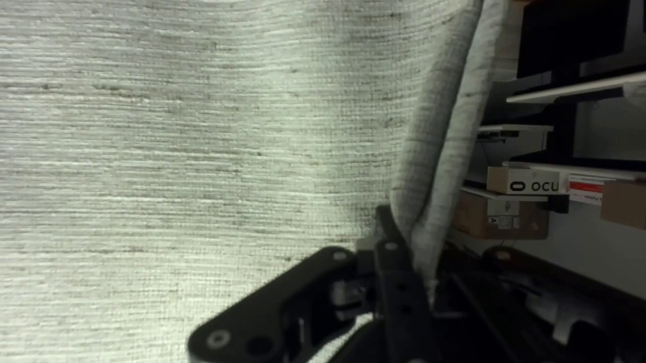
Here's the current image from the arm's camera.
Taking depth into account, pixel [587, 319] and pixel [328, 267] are 7.1cm apart.
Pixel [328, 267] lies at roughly 11.3cm from the camera.
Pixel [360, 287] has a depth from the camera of 12.2cm.
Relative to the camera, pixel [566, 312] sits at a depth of 10.4cm.
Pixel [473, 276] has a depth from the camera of 10.2cm.
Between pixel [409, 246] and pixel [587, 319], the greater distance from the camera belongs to pixel [409, 246].
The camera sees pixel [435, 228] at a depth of 13.4cm.
